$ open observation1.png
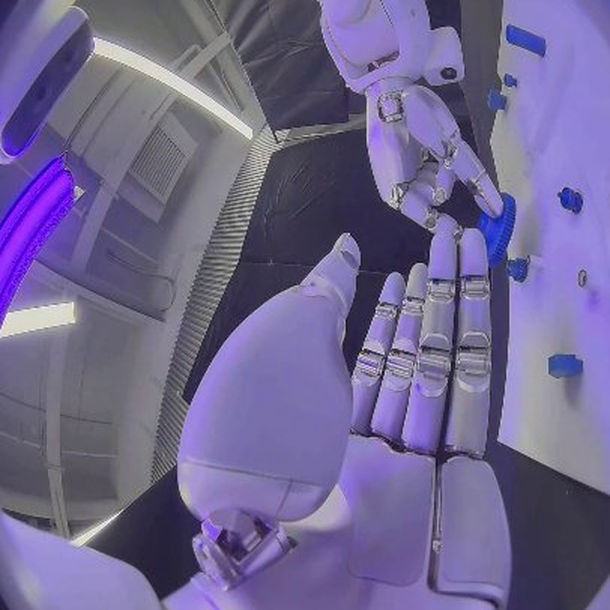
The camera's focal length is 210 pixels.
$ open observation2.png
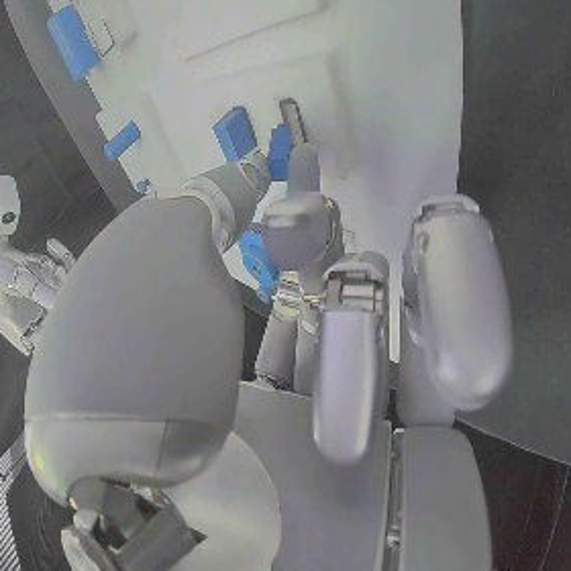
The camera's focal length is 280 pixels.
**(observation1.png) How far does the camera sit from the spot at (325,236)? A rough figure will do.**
0.9 metres

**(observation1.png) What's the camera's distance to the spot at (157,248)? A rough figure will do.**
2.1 metres

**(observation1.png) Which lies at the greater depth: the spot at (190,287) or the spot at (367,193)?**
the spot at (190,287)

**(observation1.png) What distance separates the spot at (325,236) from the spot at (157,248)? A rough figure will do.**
2.2 metres

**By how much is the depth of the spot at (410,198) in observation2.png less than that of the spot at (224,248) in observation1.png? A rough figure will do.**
1.3 metres

